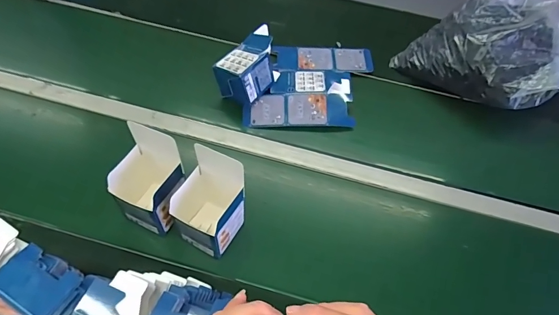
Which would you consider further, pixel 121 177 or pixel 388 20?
pixel 388 20

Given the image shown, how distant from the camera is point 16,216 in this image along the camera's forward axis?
0.638 meters

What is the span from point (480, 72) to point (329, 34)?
1.450ft

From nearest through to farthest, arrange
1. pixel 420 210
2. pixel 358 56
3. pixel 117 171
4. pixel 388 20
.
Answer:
pixel 117 171
pixel 420 210
pixel 358 56
pixel 388 20

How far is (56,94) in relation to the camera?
2.556 ft

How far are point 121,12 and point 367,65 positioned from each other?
0.610m

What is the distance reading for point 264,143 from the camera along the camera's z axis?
744mm

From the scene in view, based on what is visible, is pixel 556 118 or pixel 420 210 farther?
pixel 556 118

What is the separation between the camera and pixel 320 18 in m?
1.024

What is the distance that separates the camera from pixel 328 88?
2.583ft

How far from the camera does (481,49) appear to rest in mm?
733

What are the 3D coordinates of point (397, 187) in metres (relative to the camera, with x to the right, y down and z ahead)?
(0.228, 0.057, 0.702)

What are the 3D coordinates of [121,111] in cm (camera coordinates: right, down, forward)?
(-32.9, -9.5, 77.7)

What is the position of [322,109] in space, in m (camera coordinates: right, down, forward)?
(0.090, -0.101, 0.769)

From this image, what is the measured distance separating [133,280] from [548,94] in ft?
2.645

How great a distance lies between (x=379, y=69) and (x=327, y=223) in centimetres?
54.3

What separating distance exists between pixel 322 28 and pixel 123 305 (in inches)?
34.08

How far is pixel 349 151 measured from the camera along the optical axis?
0.759m

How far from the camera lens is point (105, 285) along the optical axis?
43.1cm

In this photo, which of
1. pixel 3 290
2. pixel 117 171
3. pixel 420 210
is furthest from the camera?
pixel 420 210

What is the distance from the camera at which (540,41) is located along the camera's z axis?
719 mm

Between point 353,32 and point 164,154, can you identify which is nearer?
point 164,154

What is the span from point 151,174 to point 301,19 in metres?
0.634
